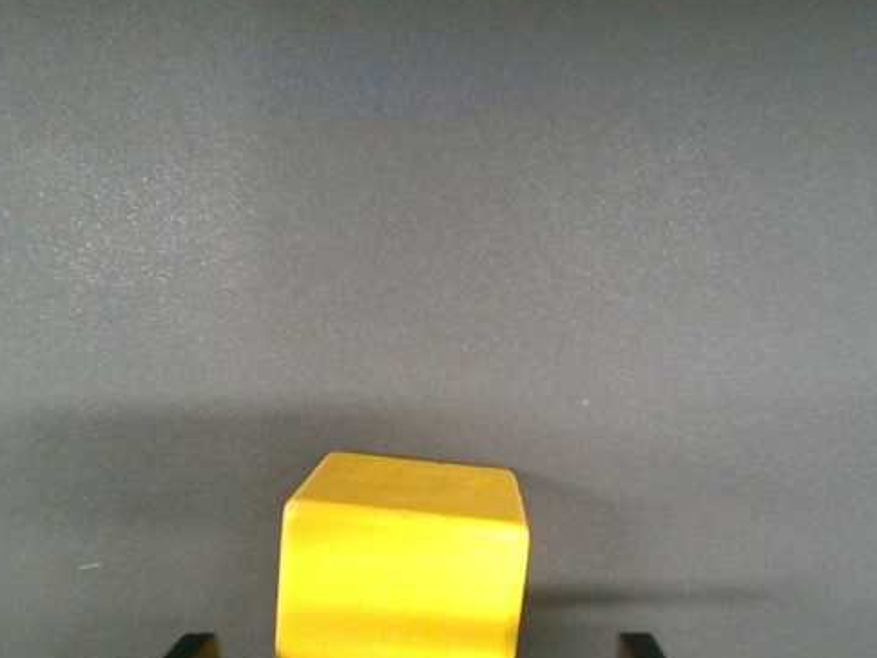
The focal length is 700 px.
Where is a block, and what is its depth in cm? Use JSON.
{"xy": [403, 553], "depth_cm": 13.5}
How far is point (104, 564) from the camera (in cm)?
19.3
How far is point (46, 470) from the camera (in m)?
0.189
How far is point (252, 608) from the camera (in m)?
0.194
